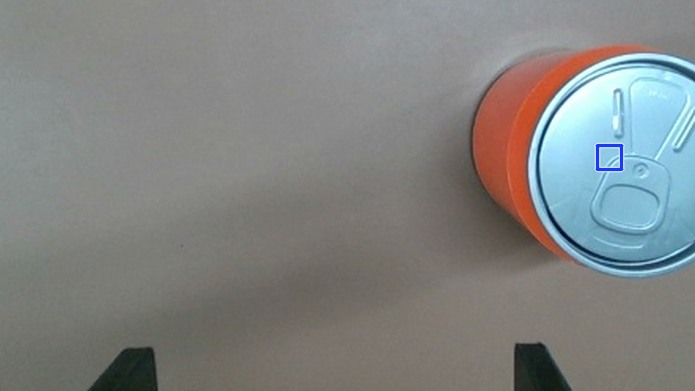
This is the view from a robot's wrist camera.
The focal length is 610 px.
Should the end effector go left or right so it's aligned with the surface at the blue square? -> Right.
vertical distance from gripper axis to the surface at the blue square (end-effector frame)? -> Up 0.9 cm.
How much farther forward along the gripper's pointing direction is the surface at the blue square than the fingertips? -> 28.0 cm.
